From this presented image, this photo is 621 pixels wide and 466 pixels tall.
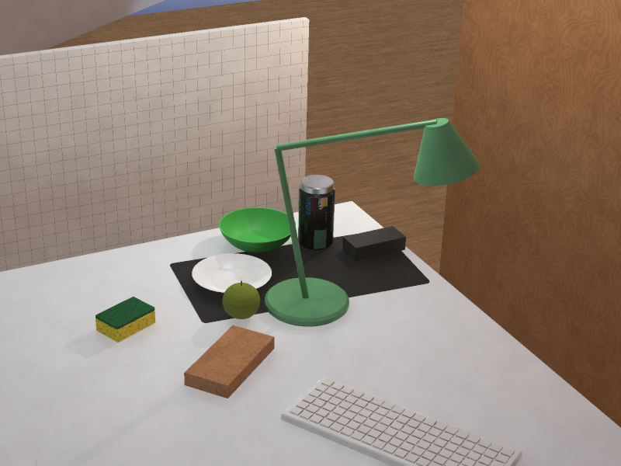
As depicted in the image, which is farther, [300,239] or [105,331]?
[300,239]

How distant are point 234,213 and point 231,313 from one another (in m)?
0.361

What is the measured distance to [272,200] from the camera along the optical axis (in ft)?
9.177

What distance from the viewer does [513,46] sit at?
2.371 m

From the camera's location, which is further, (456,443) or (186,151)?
(186,151)

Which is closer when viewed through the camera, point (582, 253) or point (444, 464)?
point (444, 464)

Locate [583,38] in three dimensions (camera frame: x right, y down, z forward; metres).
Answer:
(0.506, -0.361, 2.172)

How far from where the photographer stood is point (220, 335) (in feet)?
6.842

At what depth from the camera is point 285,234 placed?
7.848 feet

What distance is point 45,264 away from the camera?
7.531 ft

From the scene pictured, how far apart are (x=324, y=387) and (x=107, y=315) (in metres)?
0.423

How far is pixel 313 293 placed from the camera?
2187mm

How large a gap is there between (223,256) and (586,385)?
30.63 inches

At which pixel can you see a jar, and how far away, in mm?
(316, 212), 2329 mm

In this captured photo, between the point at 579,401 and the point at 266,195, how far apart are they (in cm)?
107.6

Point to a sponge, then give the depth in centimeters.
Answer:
[125, 319], 206.1 centimeters

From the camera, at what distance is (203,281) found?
2.228 m

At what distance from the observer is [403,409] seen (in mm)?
1873

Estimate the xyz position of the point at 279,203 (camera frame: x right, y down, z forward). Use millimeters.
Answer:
(-75, -70, 2809)
